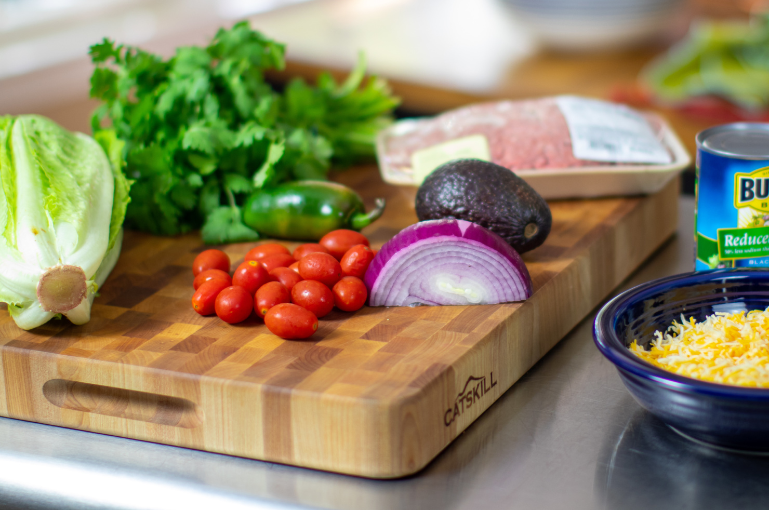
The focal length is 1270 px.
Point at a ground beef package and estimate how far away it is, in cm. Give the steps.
Pixel: (538, 144)
Opposite edges: (379, 139), (684, 149)
Size in pixels = √((684 - 379)² + (149 - 139)²) = 305 px
True size ≈ 19.7 cm
Depth = focal length × true size / size in pixels = 1270 × 19.7 / 305 = 82.0 cm
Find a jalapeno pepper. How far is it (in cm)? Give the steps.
Pixel: (307, 210)
Opposite edges: (243, 211), (383, 206)
Size in pixels = √((383 - 243)² + (211 - 206)²) = 140 px
True size ≈ 8.5 cm
Depth = focal length × true size / size in pixels = 1270 × 8.5 / 140 = 77.1 cm
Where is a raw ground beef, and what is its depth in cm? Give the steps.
Pixel: (503, 134)
Opposite edges: (387, 136), (653, 128)
Size in pixels = √((653 - 387)² + (136 - 128)²) = 266 px
True size ≈ 17.4 cm
Depth = focal length × true size / size in pixels = 1270 × 17.4 / 266 = 83.1 cm
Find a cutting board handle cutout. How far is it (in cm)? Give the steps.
Pixel: (123, 403)
Opposite edges: (43, 389), (201, 417)
Size in pixels = √((201 - 43)² + (417 - 389)²) = 160 px
True size ≈ 8.3 cm
Depth = focal length × true size / size in pixels = 1270 × 8.3 / 160 = 65.9 cm
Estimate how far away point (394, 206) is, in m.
0.831
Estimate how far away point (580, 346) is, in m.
0.710
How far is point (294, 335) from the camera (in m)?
0.654
